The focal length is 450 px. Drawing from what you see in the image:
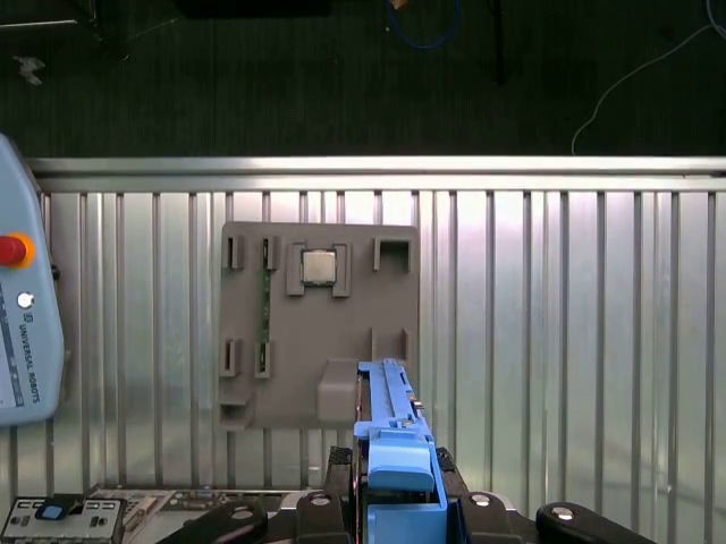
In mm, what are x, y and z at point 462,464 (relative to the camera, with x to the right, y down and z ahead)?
(106, 201, 480)

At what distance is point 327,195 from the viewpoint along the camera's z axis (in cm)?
47.9

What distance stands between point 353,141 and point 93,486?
1055mm

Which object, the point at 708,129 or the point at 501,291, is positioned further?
the point at 708,129

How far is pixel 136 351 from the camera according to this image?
1.578ft

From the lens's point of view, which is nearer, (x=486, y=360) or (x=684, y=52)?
(x=486, y=360)

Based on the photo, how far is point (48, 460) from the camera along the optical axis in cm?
48.2

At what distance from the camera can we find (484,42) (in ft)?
4.248

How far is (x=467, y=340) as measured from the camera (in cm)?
48.0

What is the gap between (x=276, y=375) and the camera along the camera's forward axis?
0.471m

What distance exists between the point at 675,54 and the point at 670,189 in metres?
1.159

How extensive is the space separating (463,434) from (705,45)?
4.875 ft

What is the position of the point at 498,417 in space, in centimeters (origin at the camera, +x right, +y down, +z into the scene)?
(14.5, 15.1, 48.0)

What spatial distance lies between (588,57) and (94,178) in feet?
4.482

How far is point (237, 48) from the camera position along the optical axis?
4.227 ft

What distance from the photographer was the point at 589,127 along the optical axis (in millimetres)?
1301

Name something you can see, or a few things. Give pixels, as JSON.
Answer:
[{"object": "blue side rail", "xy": [391, 419]}]

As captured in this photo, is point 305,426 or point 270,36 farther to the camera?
point 270,36
